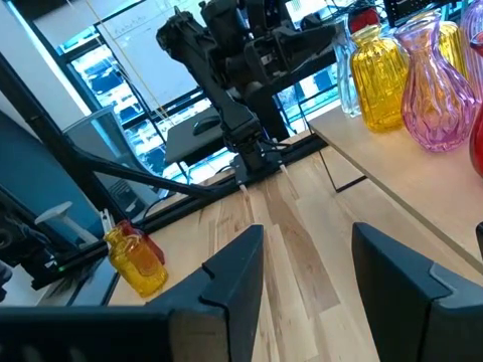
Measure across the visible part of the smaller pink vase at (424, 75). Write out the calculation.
Physical size ≈ 11.5 cm
Endpoints: (403, 26), (456, 146)
Size in the image = √((456 - 403)² + (146 - 26)²) = 131 px
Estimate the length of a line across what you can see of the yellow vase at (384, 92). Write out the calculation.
Physical size ≈ 11.6 cm
Endpoints: (369, 26), (393, 129)
Size in the image = √((393 - 369)² + (129 - 26)²) = 106 px
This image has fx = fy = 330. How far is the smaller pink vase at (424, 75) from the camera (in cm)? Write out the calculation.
Distance from the camera = focal length × physical size / size in the image = 330 × 11.5 / 131 = 29.0 cm
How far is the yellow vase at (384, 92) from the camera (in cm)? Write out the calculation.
Distance from the camera = focal length × physical size / size in the image = 330 × 11.6 / 106 = 36.1 cm
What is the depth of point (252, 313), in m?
0.082
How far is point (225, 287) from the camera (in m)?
0.064
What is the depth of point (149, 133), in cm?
359.2
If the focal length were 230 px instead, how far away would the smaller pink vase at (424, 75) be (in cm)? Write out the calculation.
Distance from the camera = focal length × physical size / size in the image = 230 × 11.5 / 131 = 20.2 cm
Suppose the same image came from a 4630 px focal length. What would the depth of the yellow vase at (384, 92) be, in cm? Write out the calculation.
Distance from the camera = focal length × physical size / size in the image = 4630 × 11.6 / 106 = 506.7 cm
